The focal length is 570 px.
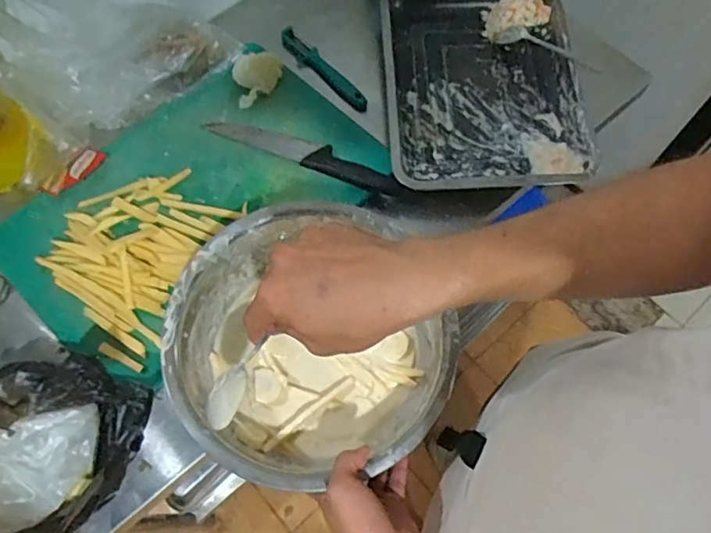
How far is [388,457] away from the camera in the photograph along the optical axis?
1.679 ft

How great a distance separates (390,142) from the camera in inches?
28.98

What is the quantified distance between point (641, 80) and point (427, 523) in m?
0.632

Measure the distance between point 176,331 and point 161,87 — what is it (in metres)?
0.364

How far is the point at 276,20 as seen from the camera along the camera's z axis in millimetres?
809

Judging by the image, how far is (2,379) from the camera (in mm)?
549

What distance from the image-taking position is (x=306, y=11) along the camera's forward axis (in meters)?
0.810

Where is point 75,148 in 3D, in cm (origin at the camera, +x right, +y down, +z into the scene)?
(-33.8, -14.3, 68.8)

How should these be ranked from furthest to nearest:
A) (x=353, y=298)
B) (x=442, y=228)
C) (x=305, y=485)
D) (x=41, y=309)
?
(x=442, y=228), (x=41, y=309), (x=305, y=485), (x=353, y=298)

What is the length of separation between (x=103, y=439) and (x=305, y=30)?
587 millimetres

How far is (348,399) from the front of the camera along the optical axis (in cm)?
61.1

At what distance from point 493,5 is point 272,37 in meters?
0.320

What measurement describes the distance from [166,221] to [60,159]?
149mm

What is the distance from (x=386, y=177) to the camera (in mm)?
697

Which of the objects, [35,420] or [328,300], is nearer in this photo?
[328,300]

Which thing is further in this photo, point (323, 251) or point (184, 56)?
point (184, 56)

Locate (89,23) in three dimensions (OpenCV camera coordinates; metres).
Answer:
(-0.311, -0.283, 0.665)

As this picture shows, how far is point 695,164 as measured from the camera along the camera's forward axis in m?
0.353

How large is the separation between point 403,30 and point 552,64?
0.685 ft

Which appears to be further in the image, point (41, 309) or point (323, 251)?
point (41, 309)

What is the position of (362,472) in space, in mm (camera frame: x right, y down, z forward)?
(6, 182, 502)

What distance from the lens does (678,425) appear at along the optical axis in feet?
0.811

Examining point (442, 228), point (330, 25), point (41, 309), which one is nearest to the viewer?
point (41, 309)
